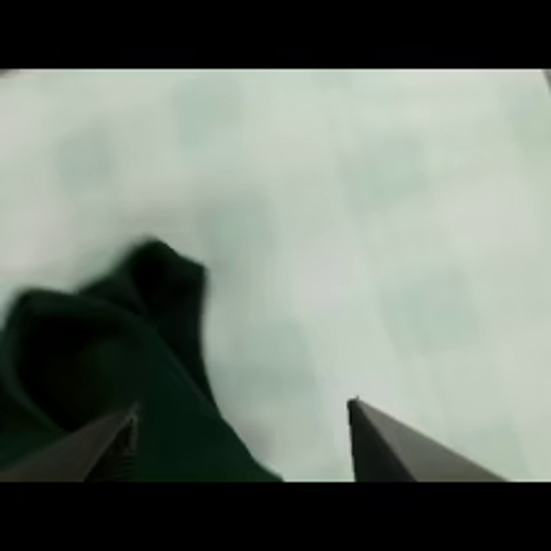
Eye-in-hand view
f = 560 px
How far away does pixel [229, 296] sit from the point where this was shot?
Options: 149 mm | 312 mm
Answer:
312 mm
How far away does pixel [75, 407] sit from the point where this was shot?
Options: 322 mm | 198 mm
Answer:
322 mm
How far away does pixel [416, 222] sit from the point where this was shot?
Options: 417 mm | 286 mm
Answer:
286 mm
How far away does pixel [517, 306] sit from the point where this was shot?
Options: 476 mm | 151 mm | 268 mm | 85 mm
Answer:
268 mm
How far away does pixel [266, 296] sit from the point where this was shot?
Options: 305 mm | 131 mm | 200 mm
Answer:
305 mm
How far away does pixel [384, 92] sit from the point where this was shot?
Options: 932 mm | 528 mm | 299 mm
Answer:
299 mm
